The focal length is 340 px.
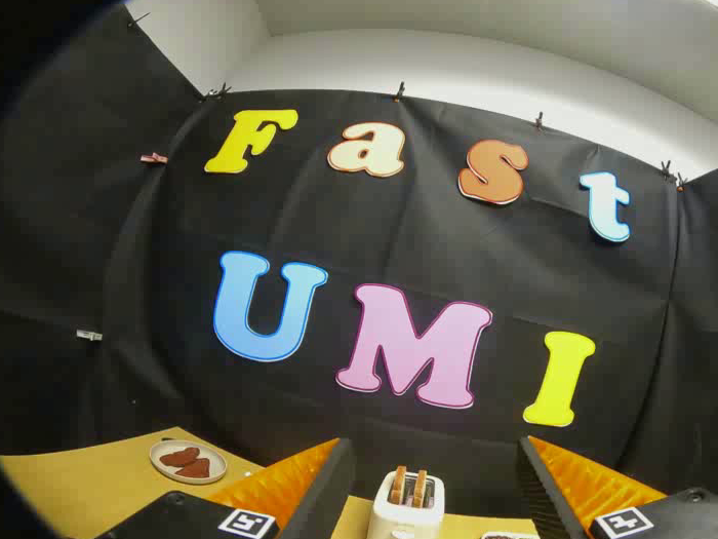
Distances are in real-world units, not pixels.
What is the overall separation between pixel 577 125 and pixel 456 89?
49.7 cm

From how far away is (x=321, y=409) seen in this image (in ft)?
2.587

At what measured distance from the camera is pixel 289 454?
2.540ft

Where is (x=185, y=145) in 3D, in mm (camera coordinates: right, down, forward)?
(-774, -611, 1204)

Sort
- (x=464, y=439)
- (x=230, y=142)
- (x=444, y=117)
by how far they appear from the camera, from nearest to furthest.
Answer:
(x=464, y=439), (x=444, y=117), (x=230, y=142)

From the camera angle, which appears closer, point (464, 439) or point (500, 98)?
point (464, 439)

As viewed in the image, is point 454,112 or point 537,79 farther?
point 537,79

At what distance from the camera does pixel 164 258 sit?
3.414ft

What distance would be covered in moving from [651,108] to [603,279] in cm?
130.8

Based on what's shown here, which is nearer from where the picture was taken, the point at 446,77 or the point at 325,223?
the point at 325,223

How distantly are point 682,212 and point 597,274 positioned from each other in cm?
47.9

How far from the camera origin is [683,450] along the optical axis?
410 millimetres

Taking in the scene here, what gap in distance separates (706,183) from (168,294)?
184.4 centimetres

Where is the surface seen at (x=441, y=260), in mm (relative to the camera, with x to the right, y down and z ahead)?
(208, -29, 838)

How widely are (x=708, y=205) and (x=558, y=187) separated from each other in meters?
0.541

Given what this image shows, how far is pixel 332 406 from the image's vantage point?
30.88 inches

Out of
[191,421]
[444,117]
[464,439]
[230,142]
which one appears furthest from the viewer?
[230,142]

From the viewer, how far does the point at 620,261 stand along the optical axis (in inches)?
29.09

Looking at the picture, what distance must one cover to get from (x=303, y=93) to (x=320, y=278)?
0.884 meters

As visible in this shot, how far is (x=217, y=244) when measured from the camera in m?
0.998

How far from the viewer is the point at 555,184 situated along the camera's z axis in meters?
0.851

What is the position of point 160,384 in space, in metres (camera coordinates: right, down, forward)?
(-0.701, 0.399, 0.932)

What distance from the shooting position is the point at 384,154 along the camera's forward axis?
38.93 inches
